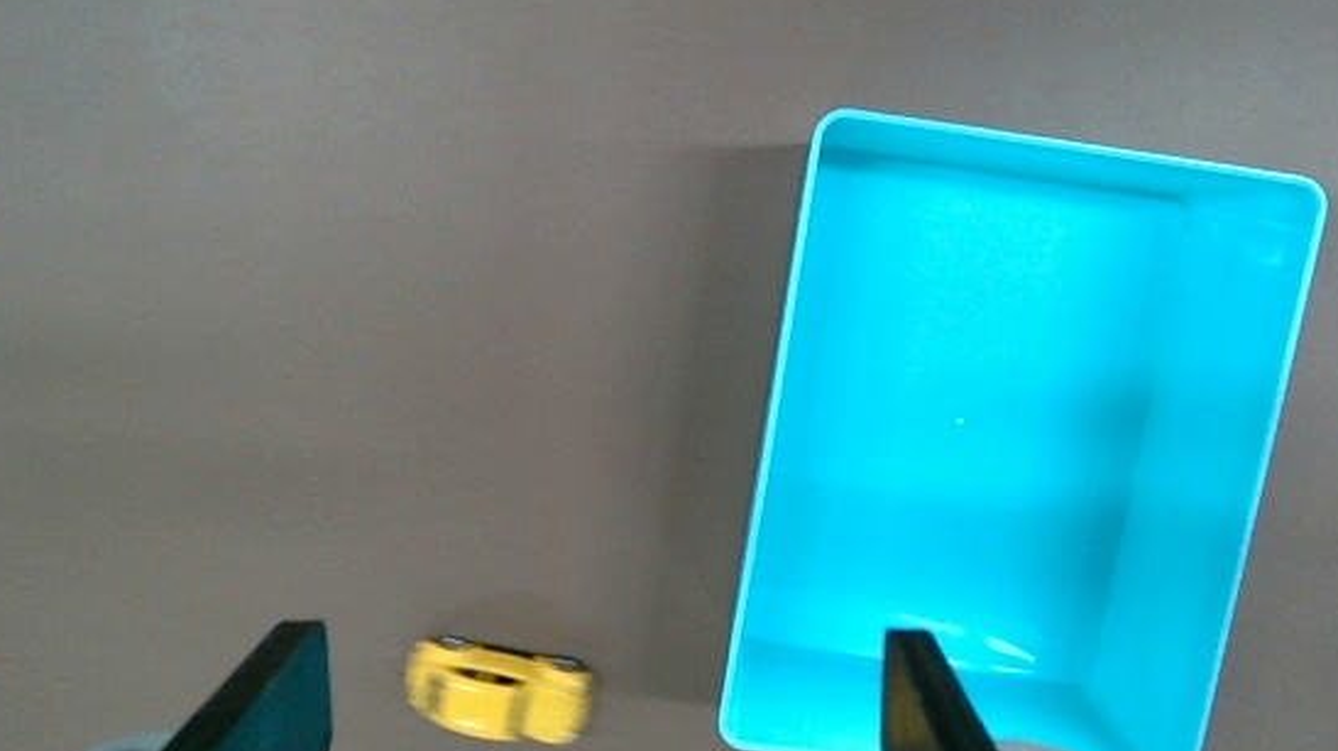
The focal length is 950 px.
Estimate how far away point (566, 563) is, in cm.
57.4
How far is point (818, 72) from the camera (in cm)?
53.6
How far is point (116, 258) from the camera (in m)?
0.557
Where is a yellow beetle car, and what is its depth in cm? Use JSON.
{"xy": [483, 691], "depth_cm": 55.4}
